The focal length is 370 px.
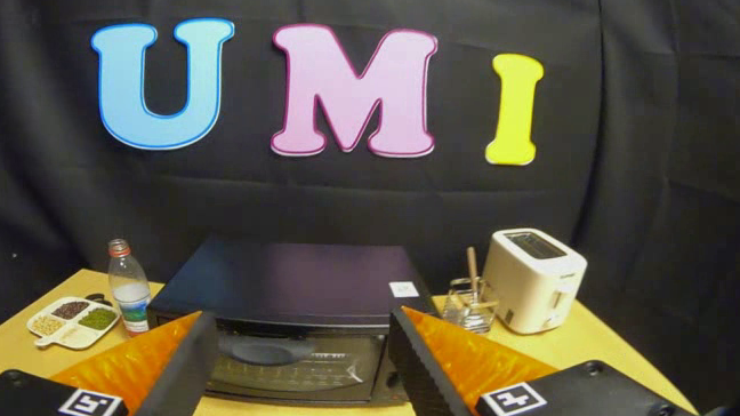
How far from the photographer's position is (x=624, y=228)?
94.9 cm

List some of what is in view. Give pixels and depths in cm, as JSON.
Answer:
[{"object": "black toaster oven", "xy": [297, 321], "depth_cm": 36.0}, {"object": "white toaster", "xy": [533, 280], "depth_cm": 58.8}, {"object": "plastic bottle", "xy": [128, 289], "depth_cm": 43.8}]

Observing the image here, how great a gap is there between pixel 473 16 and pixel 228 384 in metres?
0.955

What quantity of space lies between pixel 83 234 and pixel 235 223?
0.371 meters

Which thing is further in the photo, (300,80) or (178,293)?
(300,80)

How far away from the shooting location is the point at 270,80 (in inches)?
27.21

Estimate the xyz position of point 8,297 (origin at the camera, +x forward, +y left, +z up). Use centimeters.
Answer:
(62.3, 93.5, -34.0)

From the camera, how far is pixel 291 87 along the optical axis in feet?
2.307

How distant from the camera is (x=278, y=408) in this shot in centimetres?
43.0

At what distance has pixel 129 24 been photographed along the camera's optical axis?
0.578 m

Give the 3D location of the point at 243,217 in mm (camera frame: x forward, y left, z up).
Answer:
(753, 262, -28)

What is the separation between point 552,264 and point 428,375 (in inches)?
22.47

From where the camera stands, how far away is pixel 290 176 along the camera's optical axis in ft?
2.471

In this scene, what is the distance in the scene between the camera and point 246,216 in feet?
2.472

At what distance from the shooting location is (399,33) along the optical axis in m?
0.727

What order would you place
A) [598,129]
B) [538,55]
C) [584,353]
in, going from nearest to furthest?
[584,353] → [538,55] → [598,129]

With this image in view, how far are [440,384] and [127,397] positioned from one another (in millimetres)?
87

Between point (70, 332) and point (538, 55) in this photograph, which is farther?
point (538, 55)
